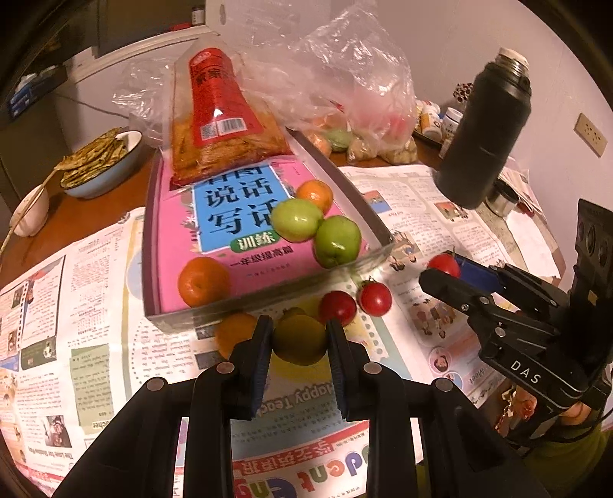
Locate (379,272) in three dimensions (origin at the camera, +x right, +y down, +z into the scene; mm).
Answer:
(81, 11, 239)

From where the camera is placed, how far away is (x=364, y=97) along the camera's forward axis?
0.886 feet

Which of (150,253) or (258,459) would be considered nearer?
(258,459)

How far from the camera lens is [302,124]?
1.040ft

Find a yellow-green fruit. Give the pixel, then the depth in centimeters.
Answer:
(299, 340), 10.7 centimeters

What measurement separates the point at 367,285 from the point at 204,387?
16.4 centimetres

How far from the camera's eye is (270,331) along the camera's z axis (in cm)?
11.2

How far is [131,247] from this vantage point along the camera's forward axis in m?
0.229

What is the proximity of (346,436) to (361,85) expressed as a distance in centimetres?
39.4

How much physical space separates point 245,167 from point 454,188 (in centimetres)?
33.5

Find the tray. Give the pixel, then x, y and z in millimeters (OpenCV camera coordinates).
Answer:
[379, 229], at (78, -33, 229)

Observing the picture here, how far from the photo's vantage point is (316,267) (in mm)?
222

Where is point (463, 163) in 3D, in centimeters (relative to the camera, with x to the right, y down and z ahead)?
(25.5, -15.6, 28.6)

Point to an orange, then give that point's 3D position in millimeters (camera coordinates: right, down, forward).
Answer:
(233, 331), at (-49, 50, 161)

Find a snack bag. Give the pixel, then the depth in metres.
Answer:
(218,111), 0.250 metres

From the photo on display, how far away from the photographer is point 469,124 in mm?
244

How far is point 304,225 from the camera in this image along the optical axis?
0.212 metres

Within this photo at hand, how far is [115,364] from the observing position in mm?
150

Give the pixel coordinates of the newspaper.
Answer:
(95, 344)

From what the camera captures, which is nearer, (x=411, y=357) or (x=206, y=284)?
(x=206, y=284)

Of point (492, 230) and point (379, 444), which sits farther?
point (492, 230)

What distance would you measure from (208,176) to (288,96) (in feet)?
0.518
